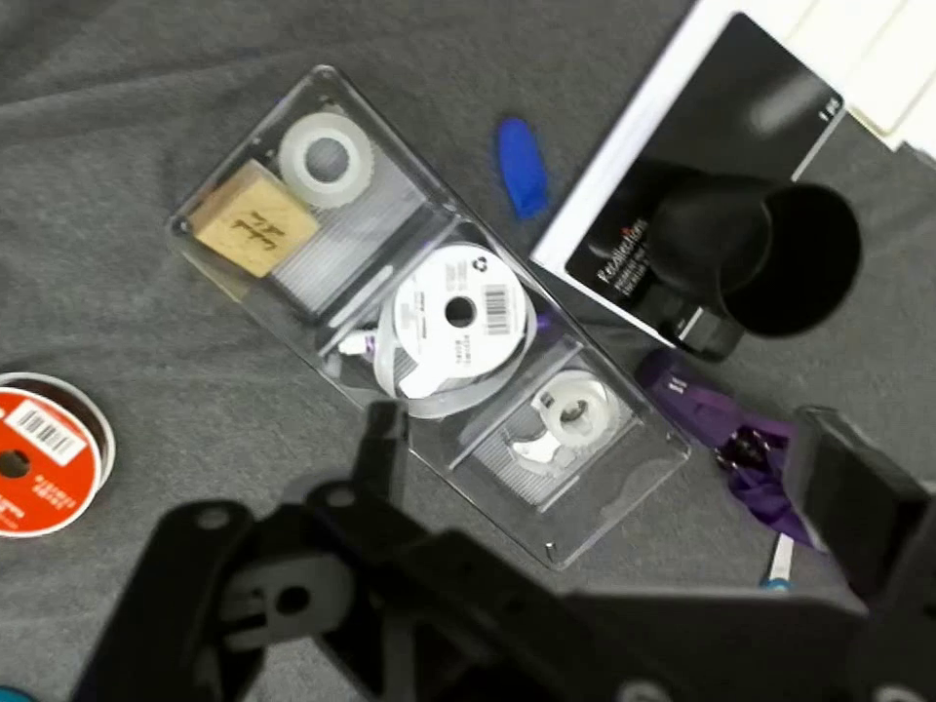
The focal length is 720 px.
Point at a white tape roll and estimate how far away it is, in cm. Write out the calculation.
Location: (326, 125)
Edges: (325, 112), (325, 208)
Span in pixels = 208 - 112 = 96 px
Physical span ≈ 5.4 cm
Distance = focal length * physical span / span in pixels = 720 * 5.4 / 96 = 40.5 cm
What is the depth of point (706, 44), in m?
0.436
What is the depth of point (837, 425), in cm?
14.5
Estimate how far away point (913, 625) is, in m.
0.080
